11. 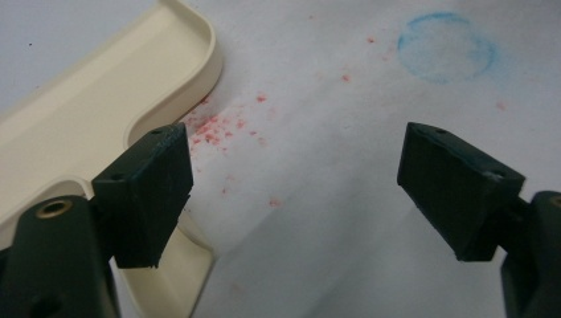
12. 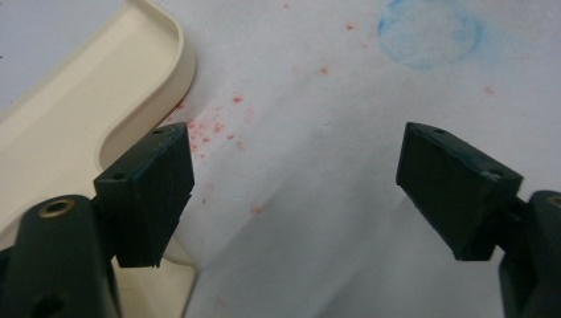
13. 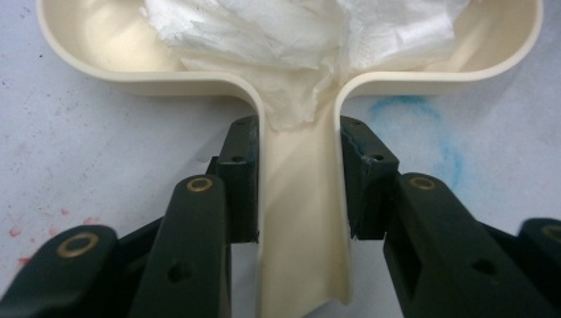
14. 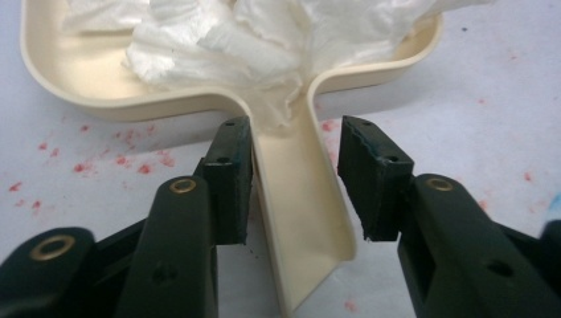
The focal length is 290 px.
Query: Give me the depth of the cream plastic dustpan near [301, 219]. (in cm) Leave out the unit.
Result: 9.9
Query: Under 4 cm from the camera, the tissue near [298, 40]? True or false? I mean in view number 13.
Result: False.
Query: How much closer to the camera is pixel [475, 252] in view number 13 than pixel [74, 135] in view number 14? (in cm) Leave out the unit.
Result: 6.4
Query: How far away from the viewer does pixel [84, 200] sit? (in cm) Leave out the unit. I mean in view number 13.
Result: 11.0
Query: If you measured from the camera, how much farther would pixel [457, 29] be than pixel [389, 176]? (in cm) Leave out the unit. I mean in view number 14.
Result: 8.7
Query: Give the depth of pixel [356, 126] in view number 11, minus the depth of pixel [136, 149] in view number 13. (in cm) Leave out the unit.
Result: 2.3
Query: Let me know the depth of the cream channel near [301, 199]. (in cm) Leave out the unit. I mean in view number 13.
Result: 9.9
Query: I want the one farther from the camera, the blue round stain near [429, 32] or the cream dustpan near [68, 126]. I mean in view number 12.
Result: cream dustpan
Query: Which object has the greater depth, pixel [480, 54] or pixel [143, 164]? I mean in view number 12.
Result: pixel [480, 54]
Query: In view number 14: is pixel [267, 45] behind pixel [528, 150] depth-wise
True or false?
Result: False.
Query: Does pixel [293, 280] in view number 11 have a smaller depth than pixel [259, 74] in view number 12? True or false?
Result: True.
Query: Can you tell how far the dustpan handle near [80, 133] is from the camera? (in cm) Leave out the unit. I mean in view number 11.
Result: 16.6
